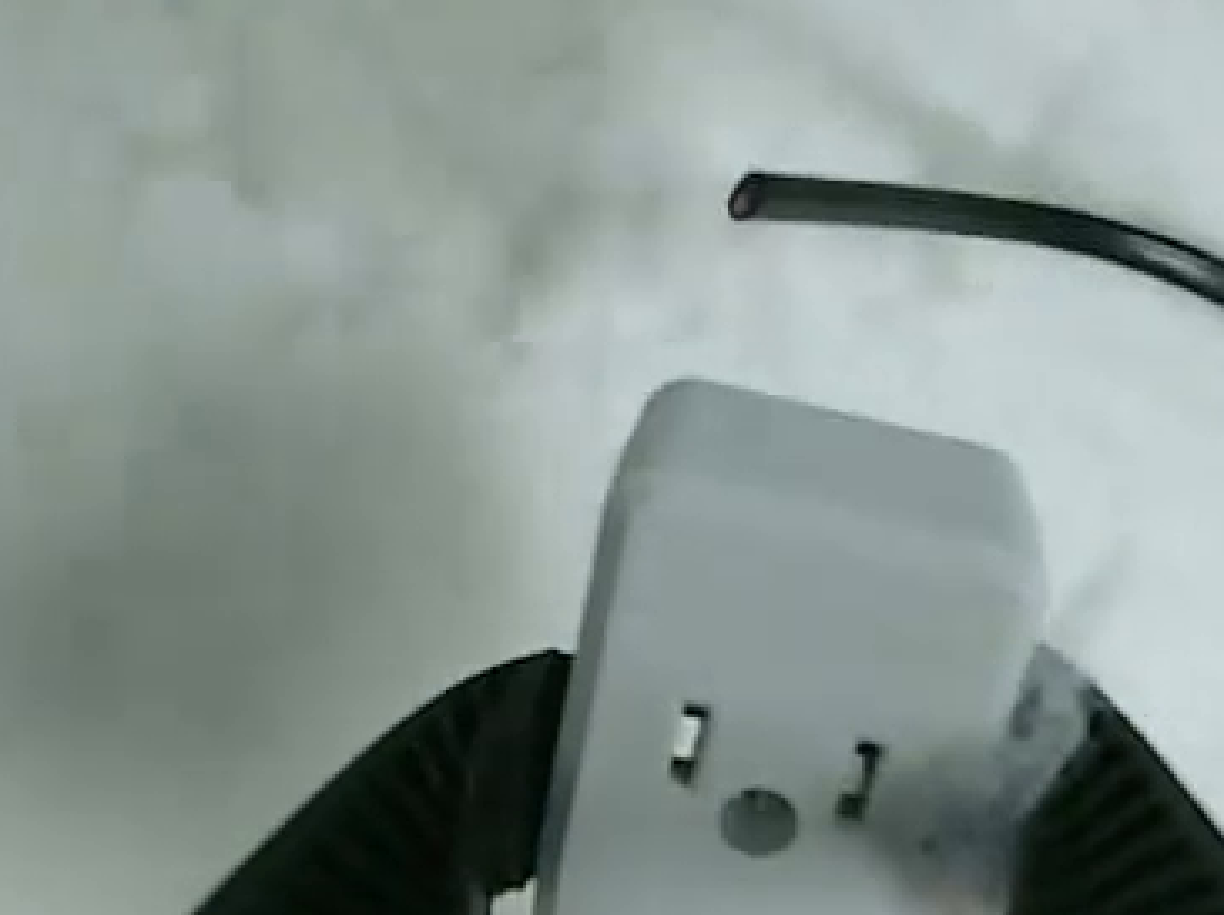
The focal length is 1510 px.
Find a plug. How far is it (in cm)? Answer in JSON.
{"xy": [816, 584], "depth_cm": 10.8}
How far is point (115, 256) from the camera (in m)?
0.187
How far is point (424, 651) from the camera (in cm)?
20.7
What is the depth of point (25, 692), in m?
0.210
